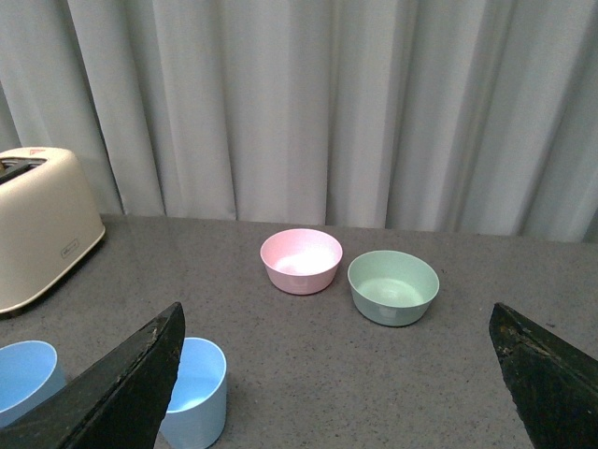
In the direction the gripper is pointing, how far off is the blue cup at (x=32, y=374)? ~161 millimetres.
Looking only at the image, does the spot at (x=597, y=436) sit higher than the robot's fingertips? No.
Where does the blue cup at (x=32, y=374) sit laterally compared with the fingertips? Left: 267 millimetres.
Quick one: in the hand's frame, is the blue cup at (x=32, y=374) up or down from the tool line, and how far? Down: 231 millimetres.
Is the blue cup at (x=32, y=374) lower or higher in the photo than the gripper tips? Lower.
